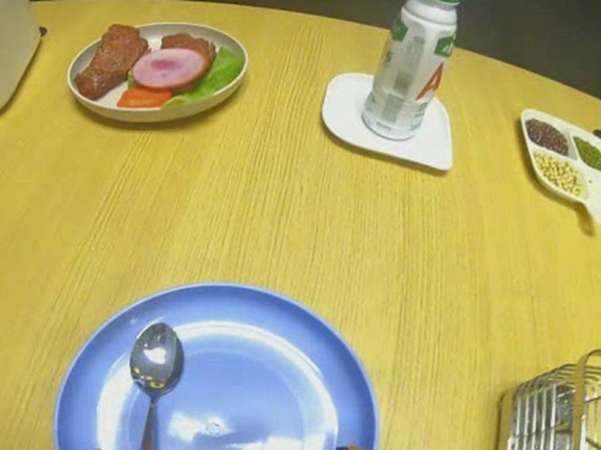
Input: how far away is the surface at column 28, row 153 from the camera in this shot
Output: 37.3cm
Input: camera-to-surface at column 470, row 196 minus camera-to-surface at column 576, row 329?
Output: 8.3cm
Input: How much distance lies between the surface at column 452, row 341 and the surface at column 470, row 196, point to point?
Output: 17.6cm
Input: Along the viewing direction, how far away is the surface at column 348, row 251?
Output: 35.8cm
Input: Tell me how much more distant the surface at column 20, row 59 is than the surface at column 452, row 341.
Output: 9.3cm
